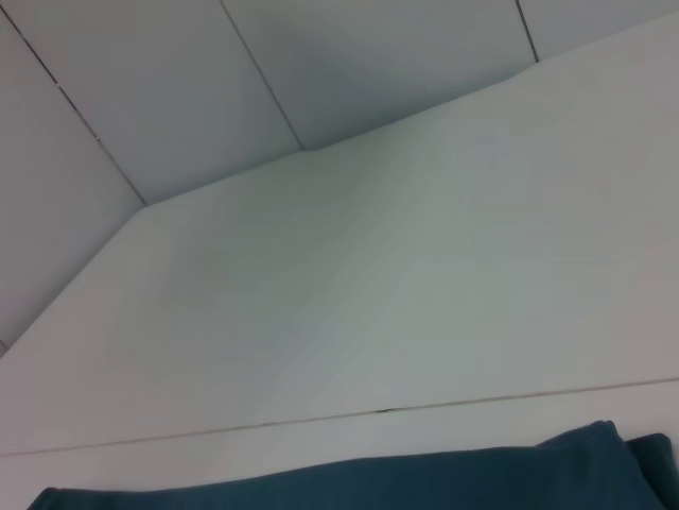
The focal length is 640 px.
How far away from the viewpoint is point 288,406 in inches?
20.98

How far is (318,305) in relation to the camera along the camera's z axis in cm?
64.0

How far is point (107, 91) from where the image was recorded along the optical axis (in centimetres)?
108.9

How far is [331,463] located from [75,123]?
3.068ft

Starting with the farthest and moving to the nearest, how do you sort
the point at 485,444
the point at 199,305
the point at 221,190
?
the point at 221,190
the point at 199,305
the point at 485,444

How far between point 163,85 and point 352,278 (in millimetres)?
578

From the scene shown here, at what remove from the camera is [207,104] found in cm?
104.4

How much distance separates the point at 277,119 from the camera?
3.348ft

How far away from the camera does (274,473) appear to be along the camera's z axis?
18.68 inches

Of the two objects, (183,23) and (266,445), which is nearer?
(266,445)

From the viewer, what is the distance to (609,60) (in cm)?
77.5

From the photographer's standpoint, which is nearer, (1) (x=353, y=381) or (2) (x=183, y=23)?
(1) (x=353, y=381)

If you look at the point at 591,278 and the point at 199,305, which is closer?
the point at 591,278

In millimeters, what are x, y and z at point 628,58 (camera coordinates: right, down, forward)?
(329, -232, 755)

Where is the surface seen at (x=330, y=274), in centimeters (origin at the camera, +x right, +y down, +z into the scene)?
(-1.6, 1.7, 68.0)

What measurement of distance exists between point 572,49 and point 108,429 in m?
0.716

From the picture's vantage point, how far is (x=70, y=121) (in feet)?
3.712

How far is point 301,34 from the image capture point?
3.004 feet

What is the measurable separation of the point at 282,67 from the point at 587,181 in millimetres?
527

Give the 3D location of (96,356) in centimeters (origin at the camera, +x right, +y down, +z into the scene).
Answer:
(-30.7, 12.1, 79.9)

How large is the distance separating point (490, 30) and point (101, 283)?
68.3 centimetres

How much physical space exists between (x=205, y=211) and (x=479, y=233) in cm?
56.8

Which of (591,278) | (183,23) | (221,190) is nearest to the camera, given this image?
(591,278)
